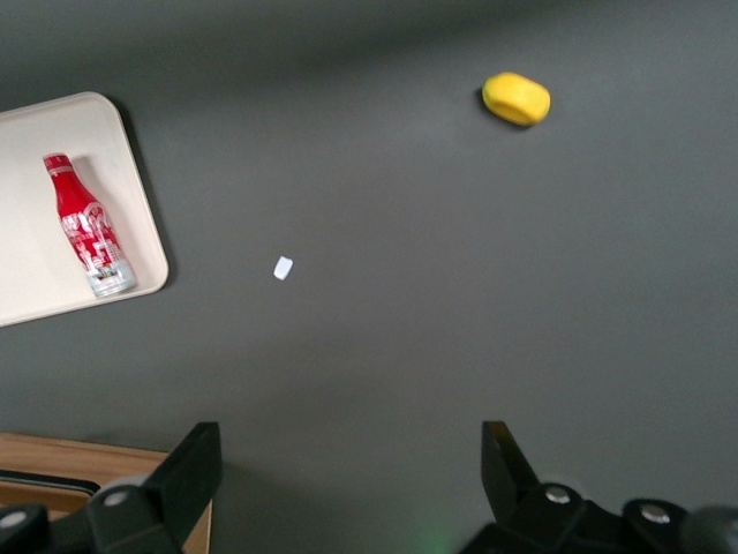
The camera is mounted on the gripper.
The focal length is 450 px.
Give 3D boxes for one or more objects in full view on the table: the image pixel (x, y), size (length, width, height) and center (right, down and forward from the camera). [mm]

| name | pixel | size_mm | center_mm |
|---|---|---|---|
| yellow object | [518, 99] | [84, 51, 41] | [183, -224, 560] |

